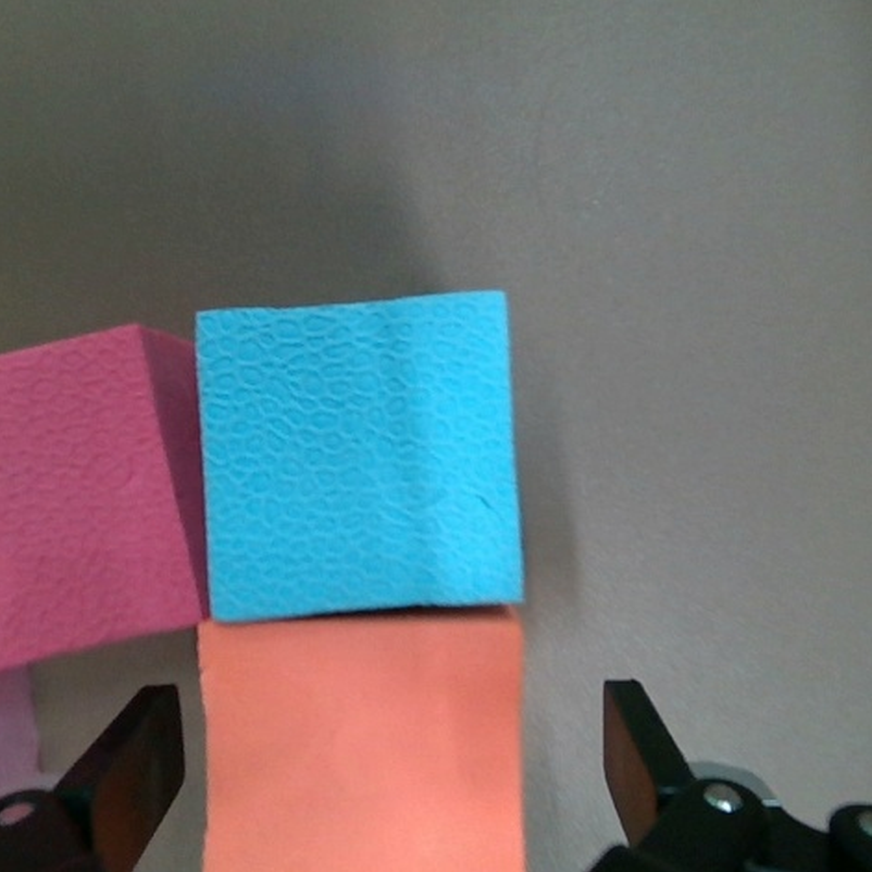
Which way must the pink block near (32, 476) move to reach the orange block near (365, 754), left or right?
right
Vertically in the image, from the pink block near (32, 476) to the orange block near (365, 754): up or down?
down
